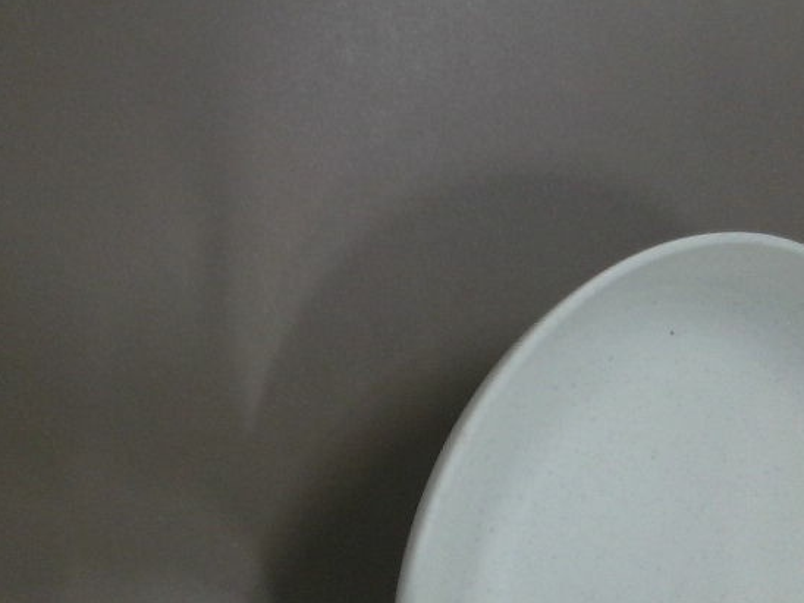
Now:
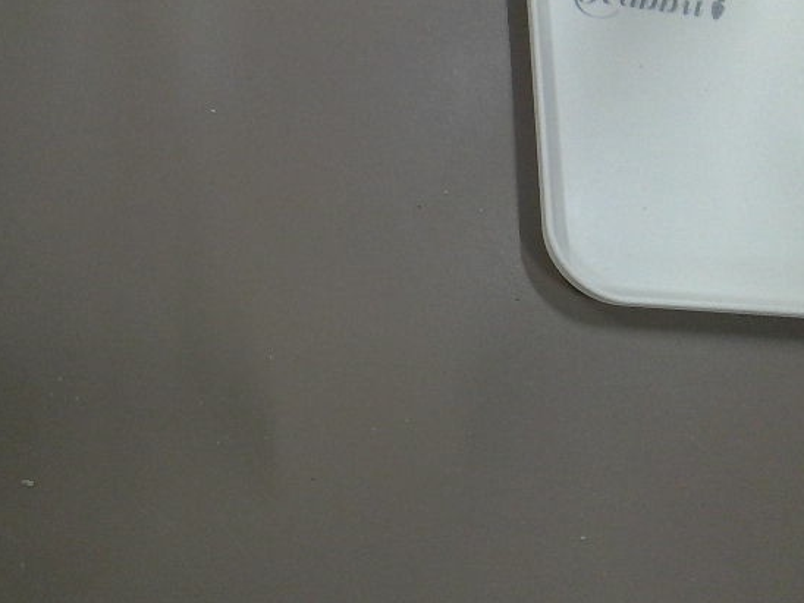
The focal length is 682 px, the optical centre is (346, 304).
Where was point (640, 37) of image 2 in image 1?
out of view
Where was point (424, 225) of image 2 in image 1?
out of view
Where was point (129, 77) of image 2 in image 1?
out of view
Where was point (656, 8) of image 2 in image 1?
out of view
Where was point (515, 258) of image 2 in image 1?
out of view
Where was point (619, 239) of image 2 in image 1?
out of view
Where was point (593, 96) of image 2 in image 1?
out of view
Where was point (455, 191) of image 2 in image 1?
out of view
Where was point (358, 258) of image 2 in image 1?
out of view
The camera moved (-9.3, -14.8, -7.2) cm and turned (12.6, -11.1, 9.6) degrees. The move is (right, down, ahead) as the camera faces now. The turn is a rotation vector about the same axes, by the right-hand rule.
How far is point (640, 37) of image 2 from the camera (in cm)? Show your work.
Match in image 1: out of view, so can't triangulate
Depth ≈ 34.1 cm
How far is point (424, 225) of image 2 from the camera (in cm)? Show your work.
Match in image 1: out of view, so can't triangulate
Depth ≈ 29.9 cm
